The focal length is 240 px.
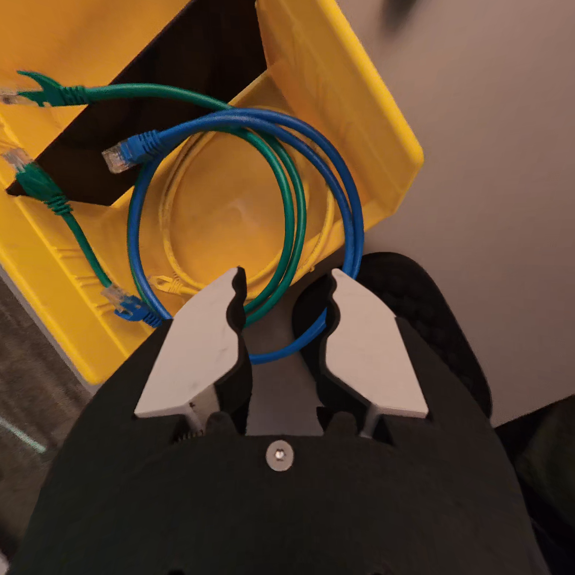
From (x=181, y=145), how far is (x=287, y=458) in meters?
0.244

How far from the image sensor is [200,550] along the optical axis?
3.9 centimetres

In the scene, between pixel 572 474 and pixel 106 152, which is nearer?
pixel 106 152

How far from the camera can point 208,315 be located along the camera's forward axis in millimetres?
94

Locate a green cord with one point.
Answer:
[289,193]

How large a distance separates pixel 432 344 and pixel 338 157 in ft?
0.522

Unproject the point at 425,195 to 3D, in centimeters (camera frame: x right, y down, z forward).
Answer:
(11.2, -7.4, 19.5)

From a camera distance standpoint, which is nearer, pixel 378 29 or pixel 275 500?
pixel 275 500

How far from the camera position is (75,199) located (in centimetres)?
19.5

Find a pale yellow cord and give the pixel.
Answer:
[167, 241]

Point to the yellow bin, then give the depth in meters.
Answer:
[367, 102], 0.108 meters

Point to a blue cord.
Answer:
(342, 186)

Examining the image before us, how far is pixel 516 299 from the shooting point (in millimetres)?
197

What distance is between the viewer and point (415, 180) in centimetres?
19.5

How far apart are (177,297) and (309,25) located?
0.200m

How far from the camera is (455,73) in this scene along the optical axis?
0.586 feet

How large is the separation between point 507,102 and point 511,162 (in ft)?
0.137

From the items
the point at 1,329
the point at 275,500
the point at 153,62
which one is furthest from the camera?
the point at 1,329

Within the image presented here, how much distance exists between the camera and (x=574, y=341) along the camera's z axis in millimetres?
196

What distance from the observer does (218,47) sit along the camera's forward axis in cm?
15.3

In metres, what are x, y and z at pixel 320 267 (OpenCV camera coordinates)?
(0.029, -0.018, 0.217)
